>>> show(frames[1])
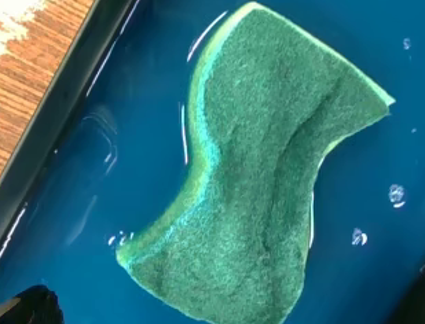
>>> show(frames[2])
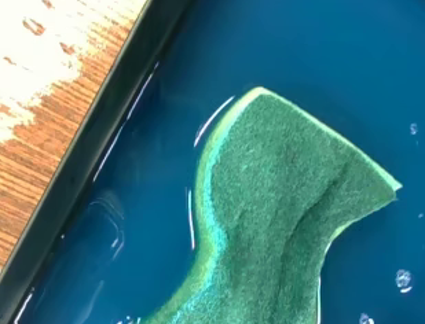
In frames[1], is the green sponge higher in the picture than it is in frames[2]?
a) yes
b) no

a) yes

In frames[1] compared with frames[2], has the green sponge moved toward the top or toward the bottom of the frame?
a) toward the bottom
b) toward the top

b) toward the top

